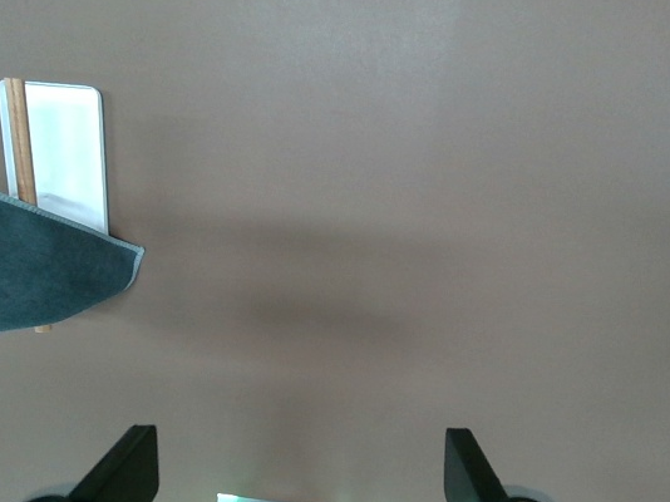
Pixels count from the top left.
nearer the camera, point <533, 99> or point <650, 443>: point <533, 99>
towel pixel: <21, 261>
